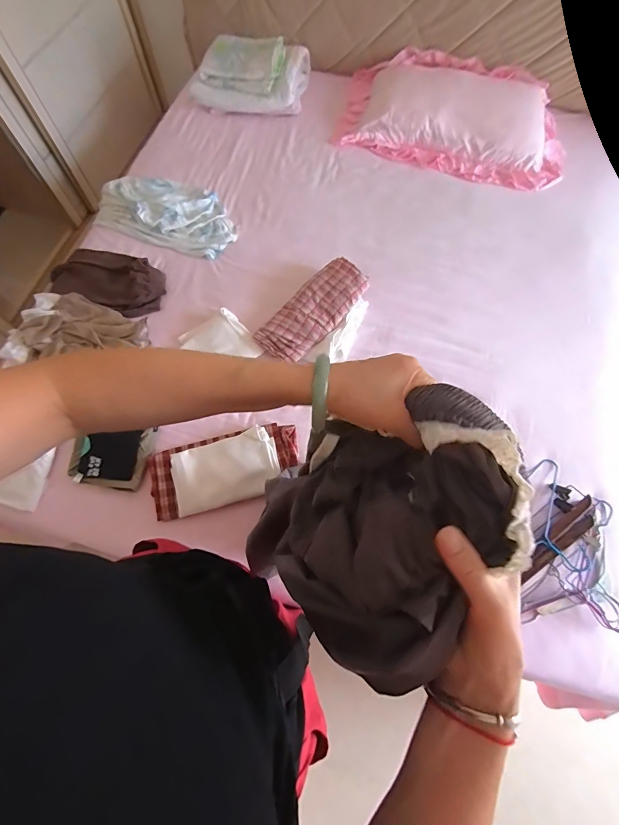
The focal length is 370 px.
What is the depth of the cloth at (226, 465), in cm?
90.3
